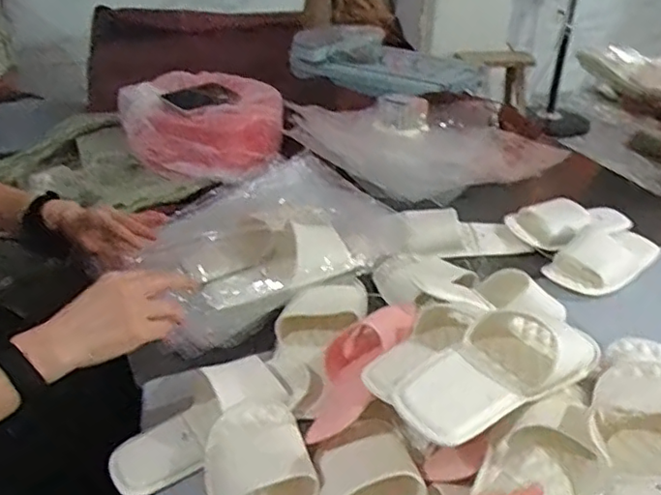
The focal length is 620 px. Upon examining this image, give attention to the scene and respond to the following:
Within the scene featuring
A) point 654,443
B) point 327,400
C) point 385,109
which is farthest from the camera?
point 385,109

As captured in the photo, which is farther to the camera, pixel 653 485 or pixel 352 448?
pixel 352 448

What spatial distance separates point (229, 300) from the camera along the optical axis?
2.612ft

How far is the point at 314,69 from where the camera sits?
5.477 ft

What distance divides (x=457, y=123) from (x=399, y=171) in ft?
1.125

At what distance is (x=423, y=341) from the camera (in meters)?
0.719

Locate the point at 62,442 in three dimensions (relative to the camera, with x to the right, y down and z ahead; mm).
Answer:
(-325, 237, 749)

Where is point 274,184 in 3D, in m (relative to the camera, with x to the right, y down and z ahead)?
(-0.098, -0.111, 1.079)

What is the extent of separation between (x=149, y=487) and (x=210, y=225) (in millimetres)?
484

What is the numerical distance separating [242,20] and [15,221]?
130.9 cm

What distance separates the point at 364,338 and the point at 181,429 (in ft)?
0.779

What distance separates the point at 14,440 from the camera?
0.720m

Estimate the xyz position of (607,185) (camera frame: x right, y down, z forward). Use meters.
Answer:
(0.675, -0.152, 1.506)

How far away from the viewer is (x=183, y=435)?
661mm

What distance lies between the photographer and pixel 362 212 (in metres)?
1.012

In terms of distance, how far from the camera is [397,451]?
60.1cm

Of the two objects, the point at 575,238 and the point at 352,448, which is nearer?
the point at 352,448

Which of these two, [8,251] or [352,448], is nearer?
[352,448]

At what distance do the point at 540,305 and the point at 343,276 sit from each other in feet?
0.862

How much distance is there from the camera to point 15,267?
101.8 cm

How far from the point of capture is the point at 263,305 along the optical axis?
2.699 ft

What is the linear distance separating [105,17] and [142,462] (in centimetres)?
193.3

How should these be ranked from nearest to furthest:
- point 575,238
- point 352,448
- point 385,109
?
point 352,448 < point 575,238 < point 385,109
